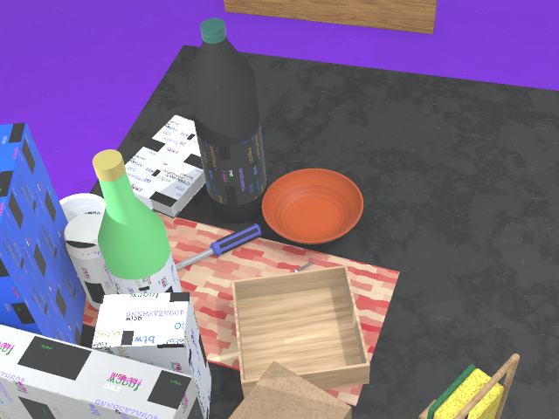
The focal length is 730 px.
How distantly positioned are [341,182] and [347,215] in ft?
0.179

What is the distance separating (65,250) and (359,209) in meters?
0.403

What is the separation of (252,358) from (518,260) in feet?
1.268

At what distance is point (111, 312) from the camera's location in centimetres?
76.1

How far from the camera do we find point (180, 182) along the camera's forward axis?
1.106 meters

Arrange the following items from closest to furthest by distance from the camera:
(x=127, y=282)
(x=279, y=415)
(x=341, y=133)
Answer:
(x=279, y=415) < (x=127, y=282) < (x=341, y=133)

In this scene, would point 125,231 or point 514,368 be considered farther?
point 125,231

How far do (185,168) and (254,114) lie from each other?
0.211m

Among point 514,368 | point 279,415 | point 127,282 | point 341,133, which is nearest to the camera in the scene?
point 514,368

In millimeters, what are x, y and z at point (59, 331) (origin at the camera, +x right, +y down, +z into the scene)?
(-262, 145, 872)

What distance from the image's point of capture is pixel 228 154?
975 millimetres

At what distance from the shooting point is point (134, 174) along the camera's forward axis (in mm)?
1125

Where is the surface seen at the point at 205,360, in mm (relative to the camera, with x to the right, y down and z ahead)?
(-87, 178, 864)

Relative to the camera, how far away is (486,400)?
26.82 inches

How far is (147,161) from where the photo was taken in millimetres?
1141

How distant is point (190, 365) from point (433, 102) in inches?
26.78

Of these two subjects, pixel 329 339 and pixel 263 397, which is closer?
pixel 263 397

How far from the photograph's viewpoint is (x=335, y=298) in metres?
0.970

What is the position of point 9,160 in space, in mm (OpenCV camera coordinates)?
(-289, -53, 784)

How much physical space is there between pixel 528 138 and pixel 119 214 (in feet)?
2.275

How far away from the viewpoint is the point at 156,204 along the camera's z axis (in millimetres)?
1092

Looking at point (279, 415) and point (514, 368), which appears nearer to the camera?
point (514, 368)

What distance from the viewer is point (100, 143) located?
213.9 centimetres
